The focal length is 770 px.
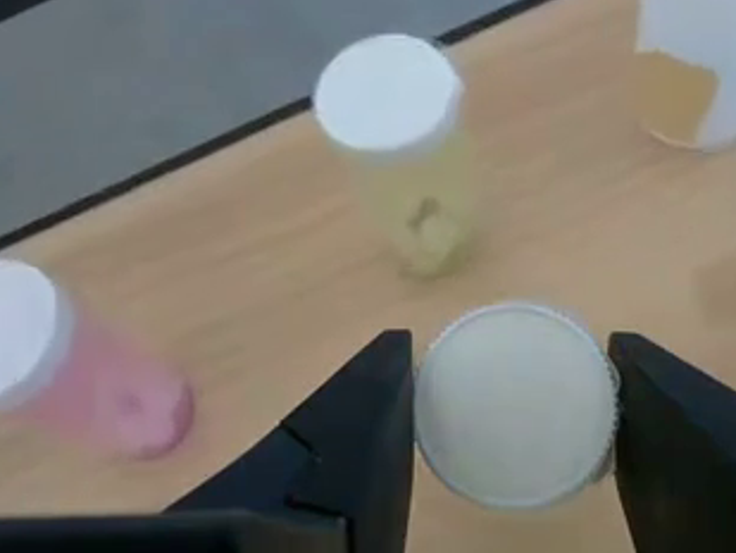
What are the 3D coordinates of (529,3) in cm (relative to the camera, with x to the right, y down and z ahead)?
(4.9, -8.2, 22.6)

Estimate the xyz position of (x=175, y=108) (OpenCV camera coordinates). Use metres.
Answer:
(-0.341, -0.302, 1.407)

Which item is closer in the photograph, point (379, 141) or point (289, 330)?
point (379, 141)

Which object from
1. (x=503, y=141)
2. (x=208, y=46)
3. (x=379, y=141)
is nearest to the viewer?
(x=379, y=141)

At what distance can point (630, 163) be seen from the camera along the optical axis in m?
0.19

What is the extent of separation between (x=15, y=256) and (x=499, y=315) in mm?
165

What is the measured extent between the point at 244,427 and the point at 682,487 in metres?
0.12

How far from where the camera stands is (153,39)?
148.6cm

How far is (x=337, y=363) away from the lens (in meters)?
0.19

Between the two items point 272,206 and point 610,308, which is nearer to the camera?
point 610,308

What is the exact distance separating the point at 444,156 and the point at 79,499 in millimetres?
117

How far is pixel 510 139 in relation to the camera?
0.20 meters

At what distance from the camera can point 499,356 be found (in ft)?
0.32

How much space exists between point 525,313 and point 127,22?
157.9 centimetres

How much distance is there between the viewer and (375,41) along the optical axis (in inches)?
5.66

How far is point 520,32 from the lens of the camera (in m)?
0.21

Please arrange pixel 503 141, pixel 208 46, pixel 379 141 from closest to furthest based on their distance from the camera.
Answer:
pixel 379 141
pixel 503 141
pixel 208 46

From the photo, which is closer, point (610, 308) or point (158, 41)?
point (610, 308)

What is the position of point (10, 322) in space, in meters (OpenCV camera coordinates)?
(-0.061, 0.008, 0.138)

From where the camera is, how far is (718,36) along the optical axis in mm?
152

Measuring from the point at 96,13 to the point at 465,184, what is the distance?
155.9cm

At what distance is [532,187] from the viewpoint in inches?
7.61

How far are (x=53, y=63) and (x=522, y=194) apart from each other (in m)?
1.52
